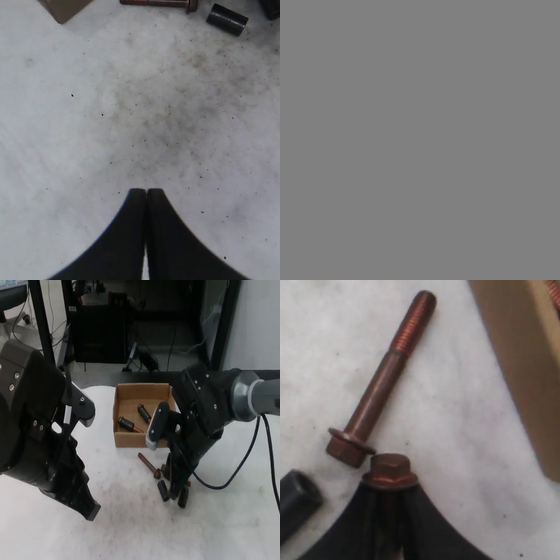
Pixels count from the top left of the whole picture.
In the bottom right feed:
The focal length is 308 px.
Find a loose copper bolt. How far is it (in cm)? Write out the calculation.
Position in the image: (377, 393)
Edges: (340, 459), (426, 325)
Size in the image = √((426 − 340)² + (459 − 325)²) = 159 px
Real size ≈ 6.4 cm
Distance from the camera = focal length × real size ÷ size in the image = 308 × 6.4 ÷ 159 = 12.4 cm
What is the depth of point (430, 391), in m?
0.131
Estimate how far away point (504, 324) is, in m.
0.119
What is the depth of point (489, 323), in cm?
12.9
